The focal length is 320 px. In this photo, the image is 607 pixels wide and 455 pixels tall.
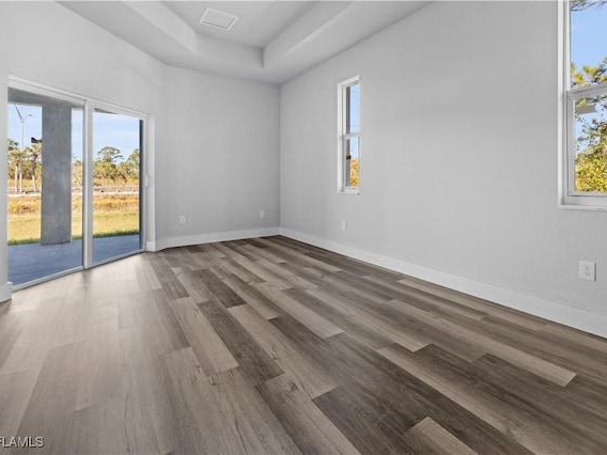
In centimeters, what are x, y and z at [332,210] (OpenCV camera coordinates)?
(43, -24, 463)

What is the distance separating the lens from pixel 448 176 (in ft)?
9.82

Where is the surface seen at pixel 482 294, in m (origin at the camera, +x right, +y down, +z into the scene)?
(1.54, 0.57, 2.73)

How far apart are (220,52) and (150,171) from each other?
1.95 meters

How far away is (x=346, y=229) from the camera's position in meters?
4.38

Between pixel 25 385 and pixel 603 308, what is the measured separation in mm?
3311

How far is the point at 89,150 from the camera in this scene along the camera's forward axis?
12.2 feet

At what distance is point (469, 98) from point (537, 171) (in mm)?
872

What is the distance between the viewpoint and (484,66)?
2.64m

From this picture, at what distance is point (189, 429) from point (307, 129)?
4.52 meters

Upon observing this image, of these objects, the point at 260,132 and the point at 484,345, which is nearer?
the point at 484,345

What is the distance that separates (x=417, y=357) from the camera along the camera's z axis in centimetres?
181

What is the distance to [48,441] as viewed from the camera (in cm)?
123

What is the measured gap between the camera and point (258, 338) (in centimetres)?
206

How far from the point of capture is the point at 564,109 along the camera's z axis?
2.21 meters

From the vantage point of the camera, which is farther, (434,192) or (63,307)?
(434,192)

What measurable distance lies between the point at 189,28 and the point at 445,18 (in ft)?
10.2

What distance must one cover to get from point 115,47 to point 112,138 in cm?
105

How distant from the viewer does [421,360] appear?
1777mm

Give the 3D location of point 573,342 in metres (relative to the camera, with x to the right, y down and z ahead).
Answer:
(1.68, 0.72, 1.96)

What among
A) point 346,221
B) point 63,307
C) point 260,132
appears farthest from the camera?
point 260,132

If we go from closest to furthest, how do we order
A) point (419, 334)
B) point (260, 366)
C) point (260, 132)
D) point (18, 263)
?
1. point (260, 366)
2. point (419, 334)
3. point (18, 263)
4. point (260, 132)
